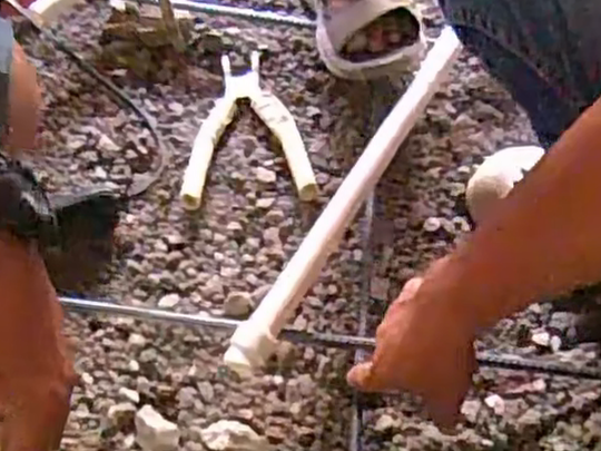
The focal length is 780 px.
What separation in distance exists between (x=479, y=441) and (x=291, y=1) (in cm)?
53.5

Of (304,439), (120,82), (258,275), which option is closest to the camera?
(304,439)

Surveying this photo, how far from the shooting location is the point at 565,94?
50.2 cm

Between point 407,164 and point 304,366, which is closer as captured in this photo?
point 304,366

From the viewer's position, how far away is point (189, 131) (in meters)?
0.831

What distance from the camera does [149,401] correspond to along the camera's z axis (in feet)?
2.297

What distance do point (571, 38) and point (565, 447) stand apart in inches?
14.57

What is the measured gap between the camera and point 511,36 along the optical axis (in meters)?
0.484

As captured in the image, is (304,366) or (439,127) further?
(439,127)

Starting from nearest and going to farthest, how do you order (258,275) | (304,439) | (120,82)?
(304,439) → (258,275) → (120,82)

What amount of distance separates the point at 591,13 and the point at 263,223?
400 millimetres

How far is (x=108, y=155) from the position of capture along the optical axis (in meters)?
0.808

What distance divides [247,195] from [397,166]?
15.6 centimetres

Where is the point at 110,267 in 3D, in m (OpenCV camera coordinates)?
(-0.185, 0.041, 0.752)

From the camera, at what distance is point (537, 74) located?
49.8 centimetres

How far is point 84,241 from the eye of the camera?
0.758 meters

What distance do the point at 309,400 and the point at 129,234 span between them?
242mm

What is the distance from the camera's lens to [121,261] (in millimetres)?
757

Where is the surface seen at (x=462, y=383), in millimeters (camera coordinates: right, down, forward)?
(113, 110, 554)

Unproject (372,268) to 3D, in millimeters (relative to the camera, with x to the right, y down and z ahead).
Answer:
(68, 41, 751)

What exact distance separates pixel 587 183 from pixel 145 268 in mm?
464

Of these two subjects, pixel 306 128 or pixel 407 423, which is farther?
pixel 306 128

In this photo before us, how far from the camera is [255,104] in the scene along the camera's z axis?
834 mm
